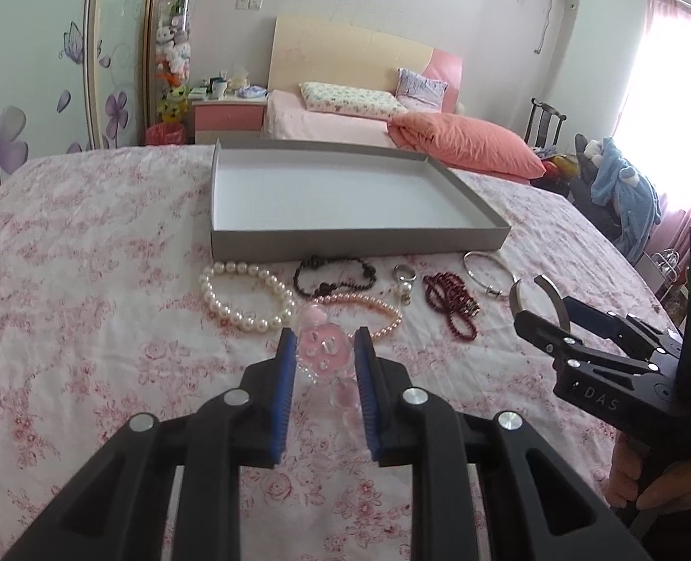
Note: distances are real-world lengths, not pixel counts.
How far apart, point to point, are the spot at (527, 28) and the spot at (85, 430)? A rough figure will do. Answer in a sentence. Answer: My estimate is 136 inches.
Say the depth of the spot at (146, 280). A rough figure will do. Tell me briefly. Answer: Somewhere near 8 inches.
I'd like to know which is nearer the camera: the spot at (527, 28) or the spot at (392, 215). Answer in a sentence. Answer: Pretty sure it's the spot at (392, 215).
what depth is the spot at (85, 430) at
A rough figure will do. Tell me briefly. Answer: Approximately 5 inches.
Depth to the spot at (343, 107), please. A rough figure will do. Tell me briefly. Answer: Maybe 65 inches.
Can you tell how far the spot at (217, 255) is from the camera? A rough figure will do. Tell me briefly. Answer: 9 inches or so.
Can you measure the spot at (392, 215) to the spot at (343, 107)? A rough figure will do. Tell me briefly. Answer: Roughly 63 inches.
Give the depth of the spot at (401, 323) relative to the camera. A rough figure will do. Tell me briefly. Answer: 10 inches or so.
